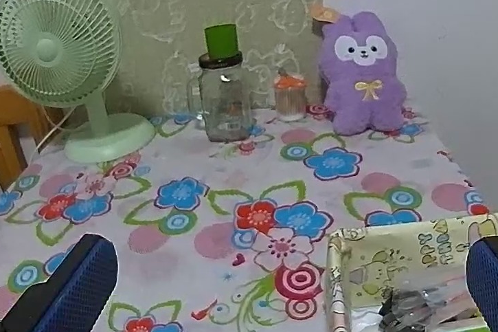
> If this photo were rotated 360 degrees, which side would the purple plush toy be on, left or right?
right
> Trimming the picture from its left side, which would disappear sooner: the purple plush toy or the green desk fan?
the green desk fan
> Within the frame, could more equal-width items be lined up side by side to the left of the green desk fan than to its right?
no
